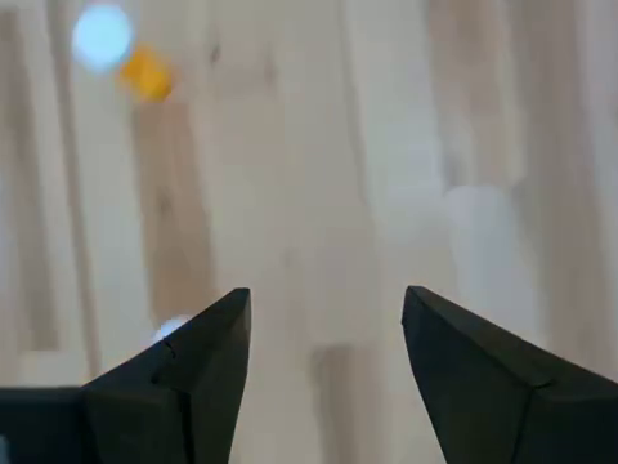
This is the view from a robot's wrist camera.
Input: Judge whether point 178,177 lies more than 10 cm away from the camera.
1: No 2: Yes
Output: 2: Yes
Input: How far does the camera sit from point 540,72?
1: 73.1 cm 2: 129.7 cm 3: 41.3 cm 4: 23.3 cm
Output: 4: 23.3 cm
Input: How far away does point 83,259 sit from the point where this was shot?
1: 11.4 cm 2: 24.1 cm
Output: 2: 24.1 cm
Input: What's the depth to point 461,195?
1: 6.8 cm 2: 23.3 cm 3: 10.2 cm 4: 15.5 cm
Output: 2: 23.3 cm
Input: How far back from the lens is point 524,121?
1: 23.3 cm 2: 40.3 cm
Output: 1: 23.3 cm
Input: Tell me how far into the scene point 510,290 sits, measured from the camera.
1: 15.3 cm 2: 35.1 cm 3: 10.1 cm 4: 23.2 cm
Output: 4: 23.2 cm
